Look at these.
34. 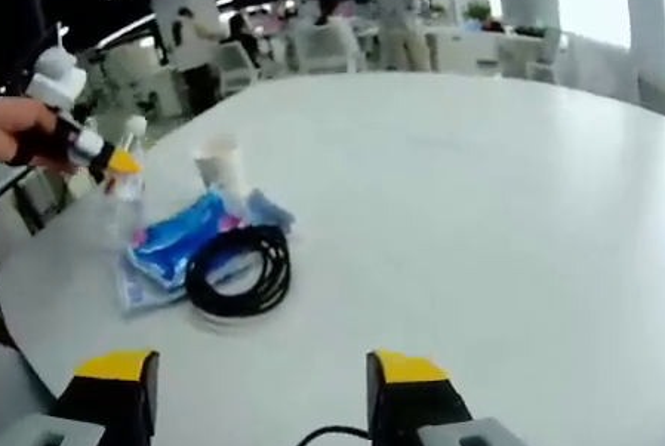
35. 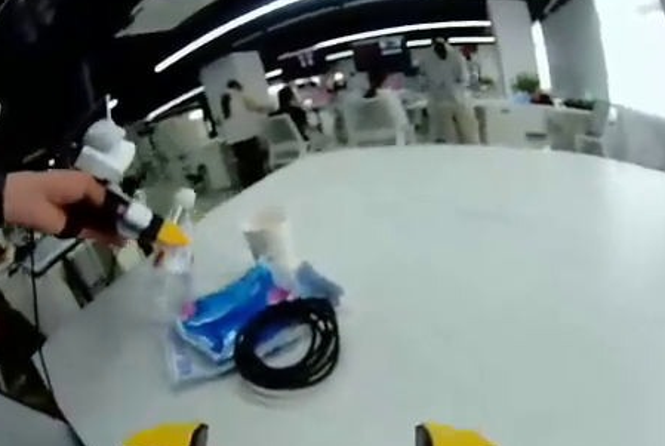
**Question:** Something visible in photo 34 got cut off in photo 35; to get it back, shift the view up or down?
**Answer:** down

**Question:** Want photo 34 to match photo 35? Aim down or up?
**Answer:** up

